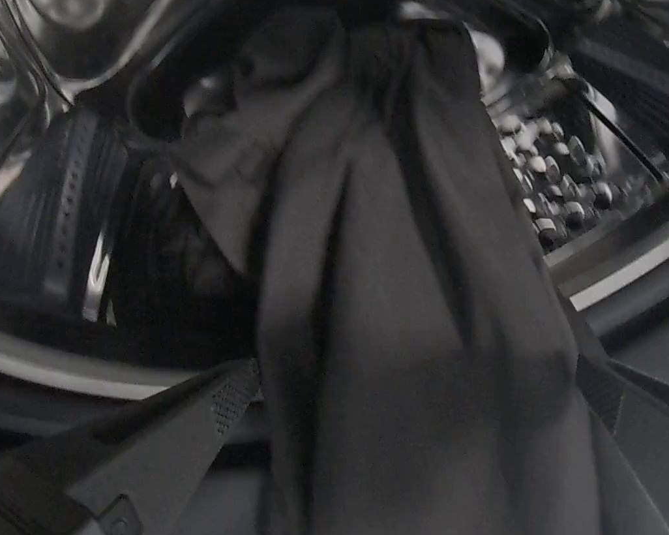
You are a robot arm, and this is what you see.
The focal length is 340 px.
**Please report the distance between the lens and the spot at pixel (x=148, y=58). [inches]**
8.1 inches.

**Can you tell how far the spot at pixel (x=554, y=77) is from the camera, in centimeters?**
25.1 centimeters.

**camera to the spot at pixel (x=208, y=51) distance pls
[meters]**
0.207 meters.

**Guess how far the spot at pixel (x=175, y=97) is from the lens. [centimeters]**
24.1 centimeters.

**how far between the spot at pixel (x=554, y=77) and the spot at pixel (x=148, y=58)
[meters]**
0.362 meters.

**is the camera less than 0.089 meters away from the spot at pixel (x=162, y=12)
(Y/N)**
N.

